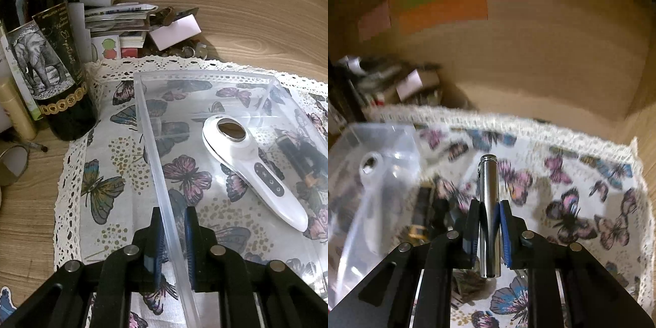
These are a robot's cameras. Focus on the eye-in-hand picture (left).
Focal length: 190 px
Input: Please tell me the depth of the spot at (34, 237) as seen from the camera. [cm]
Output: 16.0 cm
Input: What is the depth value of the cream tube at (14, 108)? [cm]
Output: 18.7 cm
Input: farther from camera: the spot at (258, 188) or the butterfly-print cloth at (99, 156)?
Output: The butterfly-print cloth at (99, 156)
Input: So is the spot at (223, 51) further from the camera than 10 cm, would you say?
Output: Yes
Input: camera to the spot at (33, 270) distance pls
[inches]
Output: 5.5 in
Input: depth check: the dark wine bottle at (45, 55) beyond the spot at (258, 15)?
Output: No
